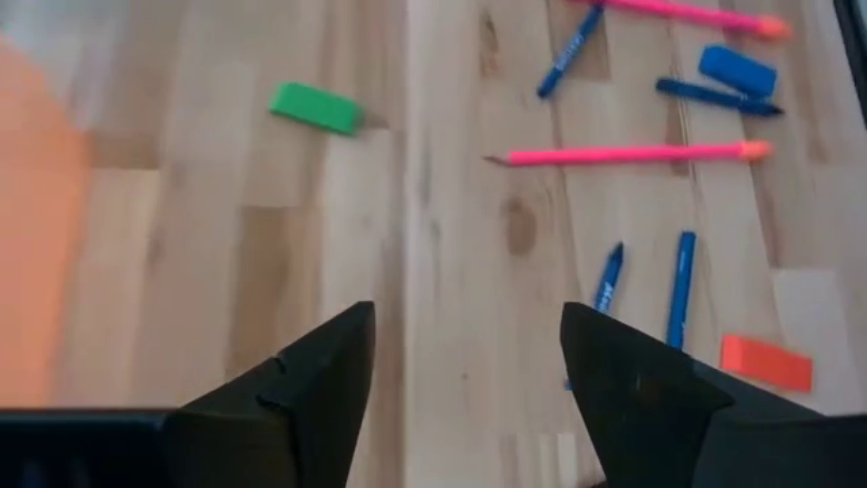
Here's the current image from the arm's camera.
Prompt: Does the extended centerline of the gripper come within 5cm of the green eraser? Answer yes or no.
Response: No.

